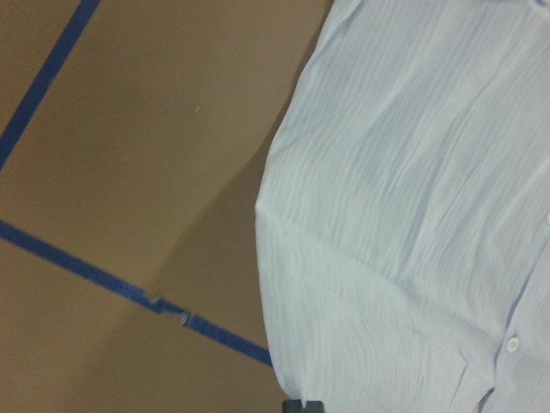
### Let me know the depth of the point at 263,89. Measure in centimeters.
30.3 centimeters, roughly.

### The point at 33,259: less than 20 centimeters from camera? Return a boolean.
false

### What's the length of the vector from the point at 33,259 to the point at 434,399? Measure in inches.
Roughly 12.5 inches.

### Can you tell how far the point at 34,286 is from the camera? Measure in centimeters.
Somewhere near 26.9 centimeters.

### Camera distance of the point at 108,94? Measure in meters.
I'd say 0.278 meters.

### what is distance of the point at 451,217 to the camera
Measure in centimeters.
Around 33.3 centimeters.

